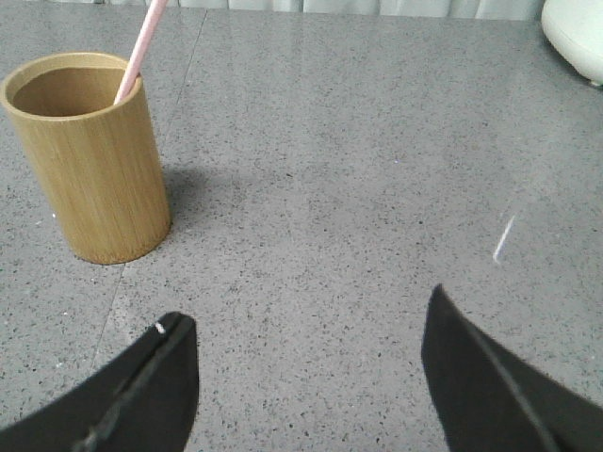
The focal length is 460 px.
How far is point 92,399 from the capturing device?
0.076 m

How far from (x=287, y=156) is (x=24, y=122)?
23.8 cm

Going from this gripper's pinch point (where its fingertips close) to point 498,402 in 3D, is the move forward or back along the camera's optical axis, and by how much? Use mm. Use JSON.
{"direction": "back", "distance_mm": 41}

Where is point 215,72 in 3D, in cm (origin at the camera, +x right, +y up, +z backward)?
(-10.0, 17.0, -55.8)

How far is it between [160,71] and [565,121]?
18.26 inches

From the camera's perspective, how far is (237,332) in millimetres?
318

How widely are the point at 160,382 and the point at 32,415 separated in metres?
0.024

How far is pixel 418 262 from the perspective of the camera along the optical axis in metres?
0.368

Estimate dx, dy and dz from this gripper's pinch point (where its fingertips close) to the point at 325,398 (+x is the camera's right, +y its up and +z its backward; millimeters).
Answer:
(14, -82, -173)

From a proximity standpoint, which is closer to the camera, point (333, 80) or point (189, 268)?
point (189, 268)

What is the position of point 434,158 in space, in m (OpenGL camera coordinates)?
(0.135, 0.056, -0.460)

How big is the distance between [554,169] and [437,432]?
11.72 inches

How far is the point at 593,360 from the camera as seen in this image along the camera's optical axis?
1.032 feet

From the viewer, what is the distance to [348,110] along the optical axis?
20.19 inches

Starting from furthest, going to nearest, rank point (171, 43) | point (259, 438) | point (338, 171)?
point (171, 43) → point (338, 171) → point (259, 438)

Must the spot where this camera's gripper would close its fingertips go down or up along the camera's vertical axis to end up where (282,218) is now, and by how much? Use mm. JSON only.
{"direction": "up", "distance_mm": 29}

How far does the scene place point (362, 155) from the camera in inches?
18.08

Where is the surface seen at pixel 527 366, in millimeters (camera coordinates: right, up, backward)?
(41, -27, -84)

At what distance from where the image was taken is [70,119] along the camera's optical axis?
0.859ft

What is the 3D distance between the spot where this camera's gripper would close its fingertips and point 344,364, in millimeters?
202

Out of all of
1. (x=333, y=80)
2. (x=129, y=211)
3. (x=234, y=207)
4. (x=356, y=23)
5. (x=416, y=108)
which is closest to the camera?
(x=129, y=211)

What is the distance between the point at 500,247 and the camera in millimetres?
382

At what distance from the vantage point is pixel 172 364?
9.7cm

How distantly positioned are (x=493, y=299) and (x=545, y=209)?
0.405 feet

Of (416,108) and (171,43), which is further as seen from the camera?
(171,43)

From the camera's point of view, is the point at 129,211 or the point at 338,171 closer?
the point at 129,211

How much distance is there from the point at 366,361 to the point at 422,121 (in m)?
0.293
